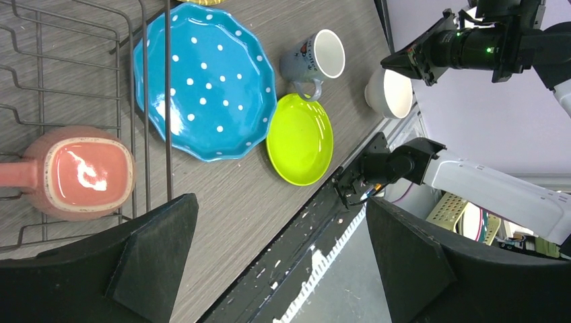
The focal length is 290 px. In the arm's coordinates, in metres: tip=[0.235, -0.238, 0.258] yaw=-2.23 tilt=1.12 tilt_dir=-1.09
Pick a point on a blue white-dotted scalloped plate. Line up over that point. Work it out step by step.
Blue white-dotted scalloped plate: at (223, 77)
Spot straight below the gripper: (144, 191)
Error right in the picture ~ 0.091 m
Error up in the picture ~ 0.154 m
Picture right, in the arm's axes = (cos(yaw), sin(yaw)) = (cos(-2.23), sin(-2.23)) = (-0.612, -0.790)
Picture up, in the arm's axes = (-sin(yaw), cos(yaw)) = (0.790, -0.612)
Move = error right * picture right + error up * picture up = 0.091 * (-0.612, -0.790) + 0.154 * (0.790, -0.612) = (0.066, -0.166) m
Goal = tip + move = (0.235, -0.238) + (0.066, -0.166) = (0.301, -0.404) m
Length of the move = sqrt(0.066**2 + (-0.166)**2) = 0.179 m
Lined up before the move (within 0.02 m)? 0.179 >= 0.02, so no
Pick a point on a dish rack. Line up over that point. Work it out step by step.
Dish rack: at (46, 21)
Spot straight below the gripper: (144, 191)
Error right in the picture ~ -0.097 m
Error up in the picture ~ 0.164 m
Picture right, in the arm's axes = (cos(yaw), sin(yaw)) = (cos(-2.23), sin(-2.23)) = (-0.612, -0.790)
Picture up, in the arm's axes = (-sin(yaw), cos(yaw)) = (0.790, -0.612)
Move = error right * picture right + error up * picture up = -0.097 * (-0.612, -0.790) + 0.164 * (0.790, -0.612) = (0.189, -0.024) m
Goal = tip + move = (0.235, -0.238) + (0.189, -0.024) = (0.424, -0.262) m
Length of the move = sqrt(0.189**2 + (-0.024)**2) = 0.191 m
Lined up before the move (within 0.02 m)? 0.191 >= 0.02, so no
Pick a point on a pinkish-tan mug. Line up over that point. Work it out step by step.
Pinkish-tan mug: at (72, 174)
Spot straight below the gripper: (144, 191)
Error right in the picture ~ -0.079 m
Error up in the picture ~ 0.014 m
Picture right, in the arm's axes = (cos(yaw), sin(yaw)) = (cos(-2.23), sin(-2.23)) = (-0.612, -0.790)
Picture up, in the arm's axes = (-sin(yaw), cos(yaw)) = (0.790, -0.612)
Move = error right * picture right + error up * picture up = -0.079 * (-0.612, -0.790) + 0.014 * (0.790, -0.612) = (0.059, 0.054) m
Goal = tip + move = (0.235, -0.238) + (0.059, 0.054) = (0.294, -0.184) m
Length of the move = sqrt(0.059**2 + 0.054**2) = 0.080 m
Lined up before the move (within 0.02 m)? 0.080 >= 0.02, so no
